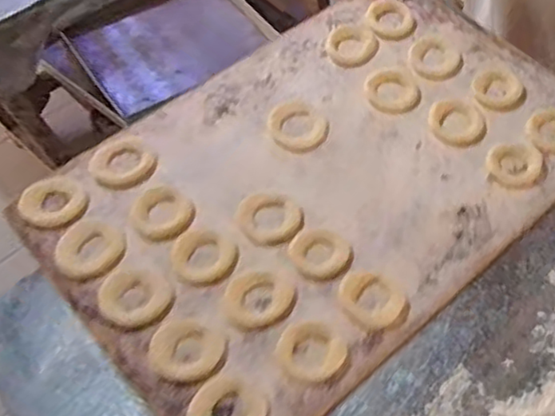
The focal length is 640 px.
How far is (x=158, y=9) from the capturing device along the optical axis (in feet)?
7.11

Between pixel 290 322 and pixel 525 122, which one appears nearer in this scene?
pixel 290 322

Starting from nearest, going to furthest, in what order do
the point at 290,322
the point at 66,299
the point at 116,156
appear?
1. the point at 290,322
2. the point at 66,299
3. the point at 116,156

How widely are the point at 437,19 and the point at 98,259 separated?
1.693ft

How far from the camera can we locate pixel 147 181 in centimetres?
77.4

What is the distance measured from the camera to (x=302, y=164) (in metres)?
0.75

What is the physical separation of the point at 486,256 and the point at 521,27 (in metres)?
0.42

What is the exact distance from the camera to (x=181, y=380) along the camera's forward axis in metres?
0.64

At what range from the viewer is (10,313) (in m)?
0.72

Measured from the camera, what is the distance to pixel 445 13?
0.85m

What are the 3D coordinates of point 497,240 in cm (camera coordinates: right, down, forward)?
(23.5, 3.5, 65.3)

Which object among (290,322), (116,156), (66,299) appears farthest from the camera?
(116,156)

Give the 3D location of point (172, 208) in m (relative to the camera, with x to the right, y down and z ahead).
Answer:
(-0.108, 0.001, 0.744)

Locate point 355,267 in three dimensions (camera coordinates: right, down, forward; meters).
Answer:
(0.083, 0.062, 0.664)

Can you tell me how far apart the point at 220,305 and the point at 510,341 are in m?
0.29

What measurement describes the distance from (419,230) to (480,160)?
116 millimetres

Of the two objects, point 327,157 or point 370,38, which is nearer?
point 327,157

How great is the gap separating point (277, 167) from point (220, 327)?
198 millimetres

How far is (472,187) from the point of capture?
69.0 centimetres

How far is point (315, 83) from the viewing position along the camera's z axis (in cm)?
82.0

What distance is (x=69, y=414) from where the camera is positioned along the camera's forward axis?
64.6 centimetres

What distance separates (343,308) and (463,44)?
1.317ft

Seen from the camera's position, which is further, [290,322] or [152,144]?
[152,144]
